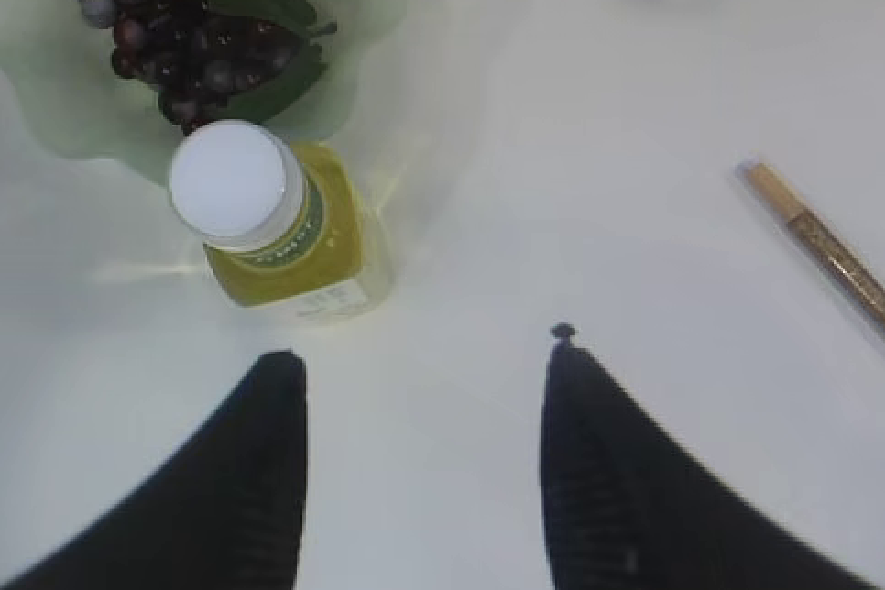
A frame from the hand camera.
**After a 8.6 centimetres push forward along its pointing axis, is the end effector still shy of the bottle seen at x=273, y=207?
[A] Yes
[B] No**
A

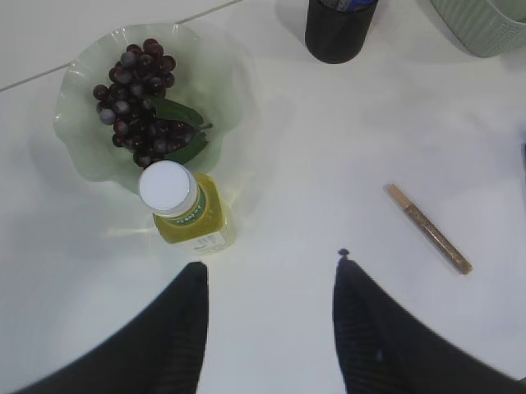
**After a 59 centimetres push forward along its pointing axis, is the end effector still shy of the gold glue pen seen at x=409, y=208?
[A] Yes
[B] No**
B

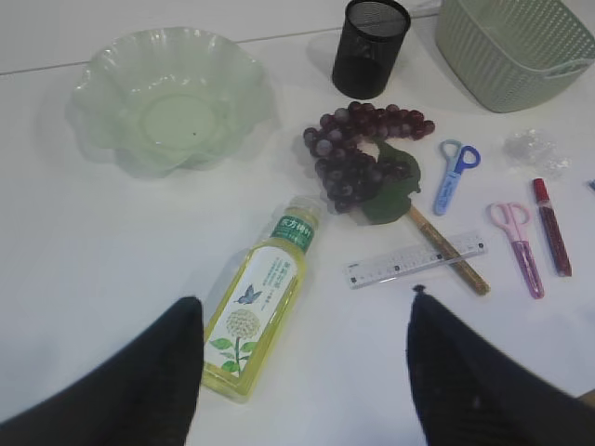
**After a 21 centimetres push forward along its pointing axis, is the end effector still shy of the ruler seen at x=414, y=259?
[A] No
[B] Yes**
B

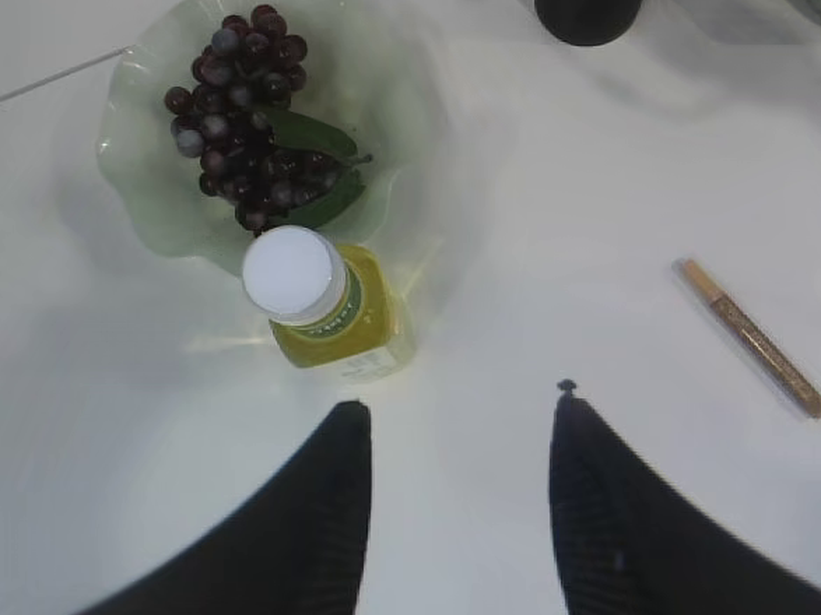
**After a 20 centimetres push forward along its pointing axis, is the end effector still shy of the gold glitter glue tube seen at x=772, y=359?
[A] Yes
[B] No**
A

